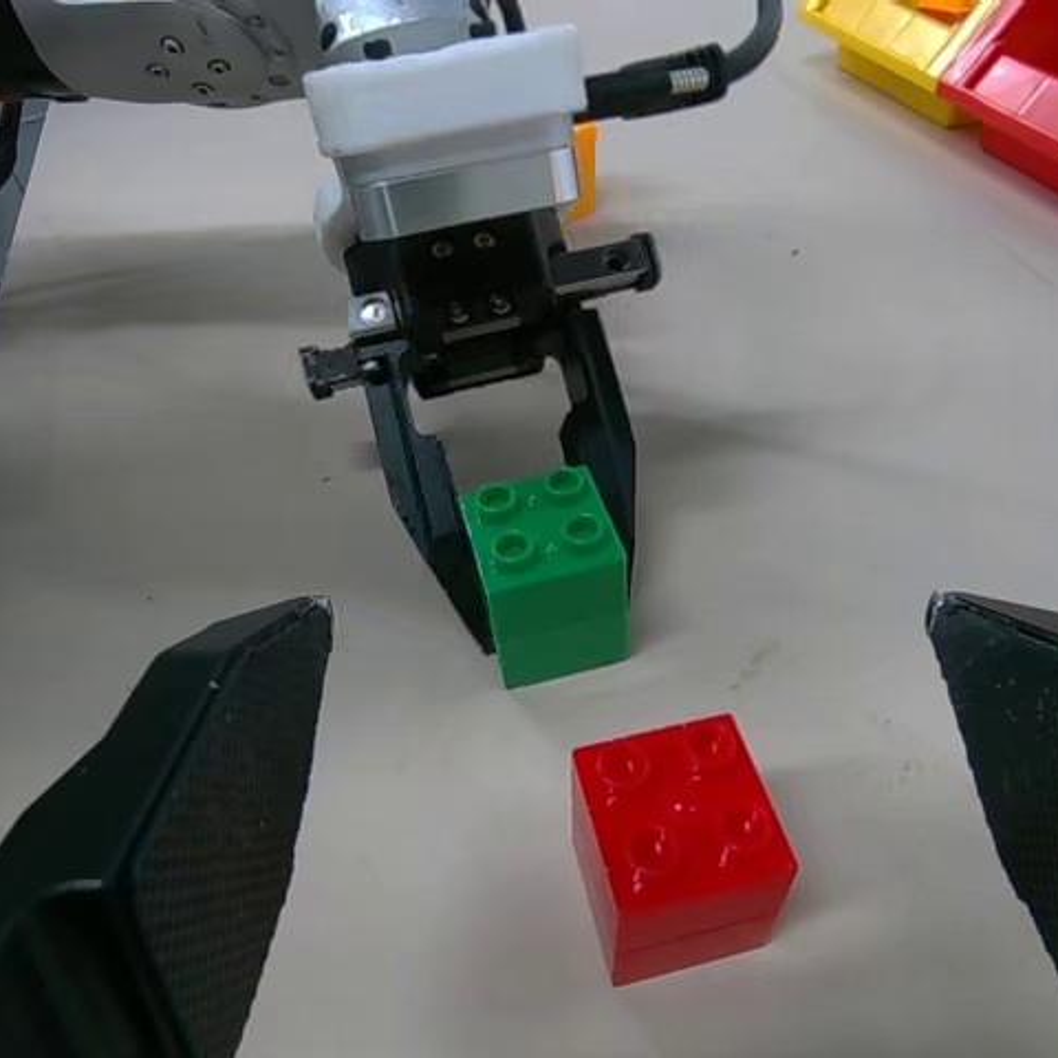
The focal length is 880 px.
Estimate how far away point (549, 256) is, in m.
0.217
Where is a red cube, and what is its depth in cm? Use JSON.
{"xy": [679, 849], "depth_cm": 14.7}
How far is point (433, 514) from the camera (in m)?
0.213
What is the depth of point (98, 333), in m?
0.315
